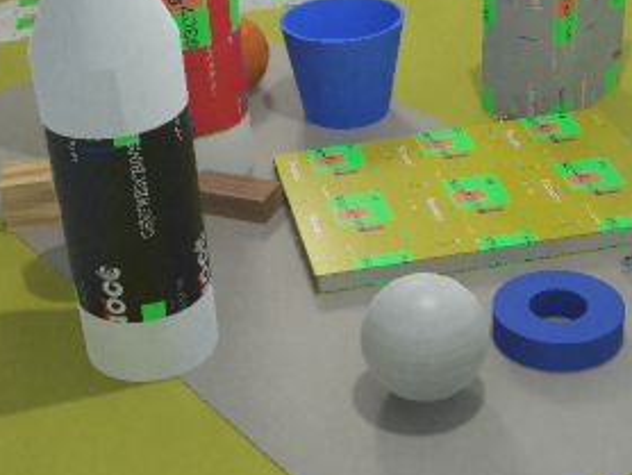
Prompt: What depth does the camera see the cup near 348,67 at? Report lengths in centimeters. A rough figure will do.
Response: 91 cm

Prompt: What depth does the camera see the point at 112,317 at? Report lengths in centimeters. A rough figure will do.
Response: 68 cm

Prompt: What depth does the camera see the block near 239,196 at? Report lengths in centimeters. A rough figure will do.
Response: 83 cm

